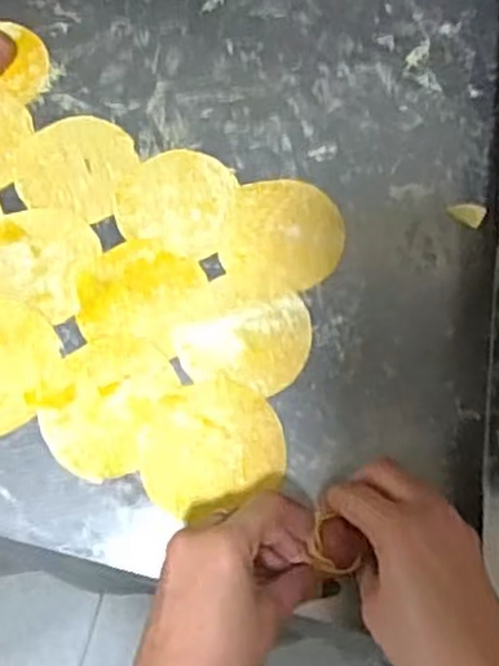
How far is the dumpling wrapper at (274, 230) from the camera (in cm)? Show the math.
Opposite edges: (223, 238), (346, 238)
Physical size: about 8.1 cm
Apparent size = 346 - 223 = 123 px
Focal length: about 840 px
Distance = focal length * physical size / apparent size = 840 * 8.1 / 123 = 55.3 cm
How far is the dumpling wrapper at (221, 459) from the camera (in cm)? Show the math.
Opposite edges: (137, 451), (286, 451)
Physical size: about 8.8 cm
Apparent size = 286 - 137 = 149 px
Distance = focal length * physical size / apparent size = 840 * 8.8 / 149 = 49.6 cm
